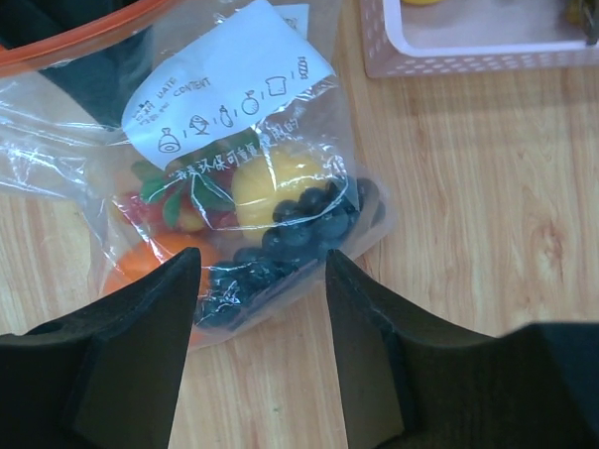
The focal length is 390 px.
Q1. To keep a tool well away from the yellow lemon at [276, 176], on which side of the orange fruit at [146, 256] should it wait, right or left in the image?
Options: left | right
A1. left

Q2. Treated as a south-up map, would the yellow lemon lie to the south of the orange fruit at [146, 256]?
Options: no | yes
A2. yes

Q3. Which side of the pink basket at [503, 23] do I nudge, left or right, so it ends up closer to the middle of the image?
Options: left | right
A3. right

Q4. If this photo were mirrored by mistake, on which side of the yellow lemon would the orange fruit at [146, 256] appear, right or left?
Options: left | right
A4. right

